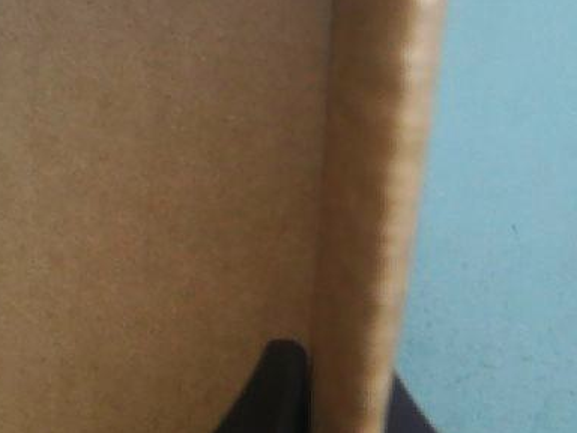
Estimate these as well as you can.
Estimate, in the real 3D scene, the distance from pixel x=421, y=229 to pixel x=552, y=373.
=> It's about 9.8 cm.
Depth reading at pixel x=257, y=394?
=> About 9.9 cm.
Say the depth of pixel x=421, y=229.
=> Pixel x=421, y=229 sits about 40.2 cm away.
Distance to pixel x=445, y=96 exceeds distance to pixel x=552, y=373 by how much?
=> Roughly 5.8 cm farther from the camera.
